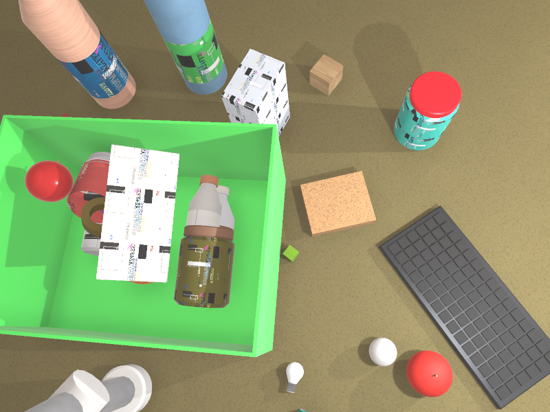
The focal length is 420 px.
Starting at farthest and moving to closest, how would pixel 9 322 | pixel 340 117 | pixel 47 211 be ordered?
pixel 340 117, pixel 47 211, pixel 9 322

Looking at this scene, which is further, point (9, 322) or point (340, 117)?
point (340, 117)

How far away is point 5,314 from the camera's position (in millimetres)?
639

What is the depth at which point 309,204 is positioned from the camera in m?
0.75

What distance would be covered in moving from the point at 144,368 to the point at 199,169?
35.2cm

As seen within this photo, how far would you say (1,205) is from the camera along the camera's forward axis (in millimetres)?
617

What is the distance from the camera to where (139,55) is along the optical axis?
89.4cm

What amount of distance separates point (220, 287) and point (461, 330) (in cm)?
39.3

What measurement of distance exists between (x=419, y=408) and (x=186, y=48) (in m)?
0.69

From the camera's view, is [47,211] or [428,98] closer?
[428,98]

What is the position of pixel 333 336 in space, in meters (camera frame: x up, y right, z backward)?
(-0.215, 0.096, -0.702)

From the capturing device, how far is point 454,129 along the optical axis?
788 mm

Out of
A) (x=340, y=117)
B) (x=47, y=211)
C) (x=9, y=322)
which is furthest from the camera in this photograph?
(x=340, y=117)

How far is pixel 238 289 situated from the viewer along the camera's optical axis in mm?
734

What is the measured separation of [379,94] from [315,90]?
0.410 feet

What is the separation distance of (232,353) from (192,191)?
373mm

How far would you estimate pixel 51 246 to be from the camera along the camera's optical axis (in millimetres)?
741

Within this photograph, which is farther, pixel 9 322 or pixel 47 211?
pixel 47 211

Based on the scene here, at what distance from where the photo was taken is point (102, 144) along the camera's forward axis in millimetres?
684

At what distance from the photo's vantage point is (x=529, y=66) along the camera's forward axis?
812mm

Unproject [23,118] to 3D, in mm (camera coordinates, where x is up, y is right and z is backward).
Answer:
(127, -364, -614)

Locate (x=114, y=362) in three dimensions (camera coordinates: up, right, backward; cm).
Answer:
(-26.5, -27.2, -71.9)

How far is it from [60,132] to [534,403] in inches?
32.93
